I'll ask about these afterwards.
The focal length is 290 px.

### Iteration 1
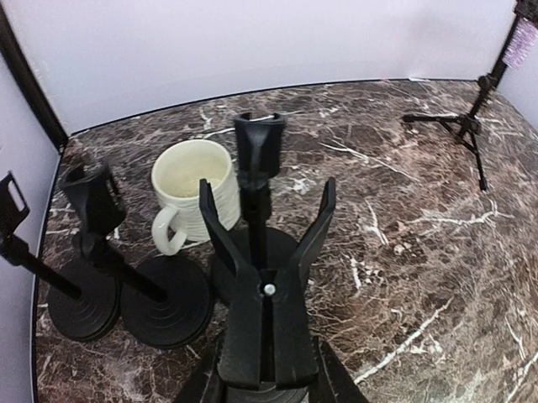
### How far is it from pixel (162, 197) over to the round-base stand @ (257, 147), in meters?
0.142


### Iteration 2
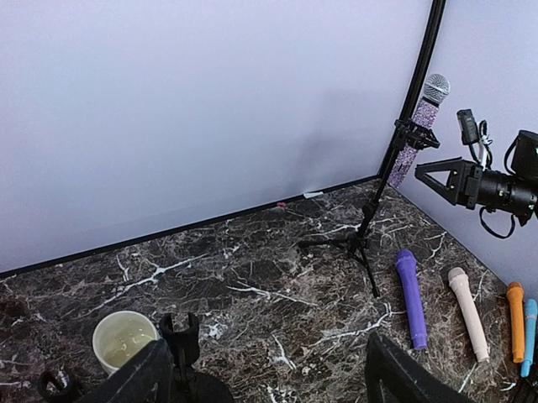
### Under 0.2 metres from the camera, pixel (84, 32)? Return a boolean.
False

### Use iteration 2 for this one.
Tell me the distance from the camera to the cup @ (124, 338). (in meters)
0.342


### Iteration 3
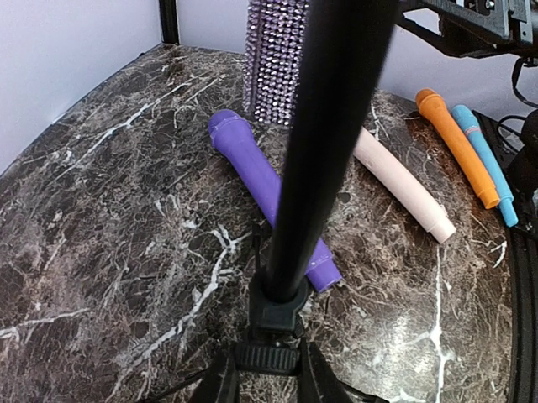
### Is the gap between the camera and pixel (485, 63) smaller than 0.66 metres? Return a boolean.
True


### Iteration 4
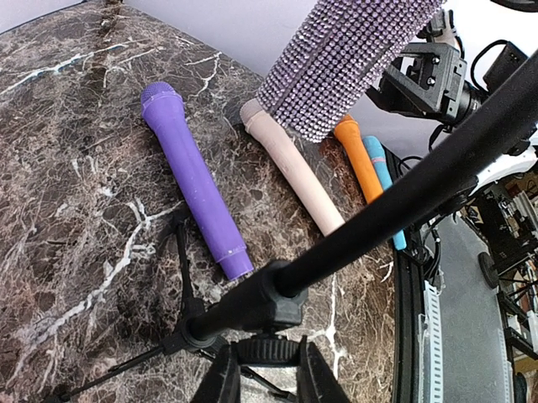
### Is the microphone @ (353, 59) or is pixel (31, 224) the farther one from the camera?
pixel (31, 224)

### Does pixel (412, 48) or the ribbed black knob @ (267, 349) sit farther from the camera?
pixel (412, 48)

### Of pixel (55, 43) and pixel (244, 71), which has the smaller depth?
pixel (55, 43)

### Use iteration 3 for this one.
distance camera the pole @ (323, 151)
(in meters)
0.038

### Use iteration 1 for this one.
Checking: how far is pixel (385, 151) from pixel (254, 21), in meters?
0.321

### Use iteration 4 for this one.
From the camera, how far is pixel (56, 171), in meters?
0.222

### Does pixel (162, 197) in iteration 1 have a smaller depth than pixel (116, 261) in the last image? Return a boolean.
False

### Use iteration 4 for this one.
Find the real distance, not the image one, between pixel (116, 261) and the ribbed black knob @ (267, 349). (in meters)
0.178

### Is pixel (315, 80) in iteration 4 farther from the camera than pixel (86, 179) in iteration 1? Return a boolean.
False

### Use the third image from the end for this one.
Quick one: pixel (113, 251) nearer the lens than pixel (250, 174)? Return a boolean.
True

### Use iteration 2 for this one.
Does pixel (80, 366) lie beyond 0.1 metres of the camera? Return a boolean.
True

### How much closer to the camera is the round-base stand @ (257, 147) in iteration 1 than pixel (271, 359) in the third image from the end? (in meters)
0.207

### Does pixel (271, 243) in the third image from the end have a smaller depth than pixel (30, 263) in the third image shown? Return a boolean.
False

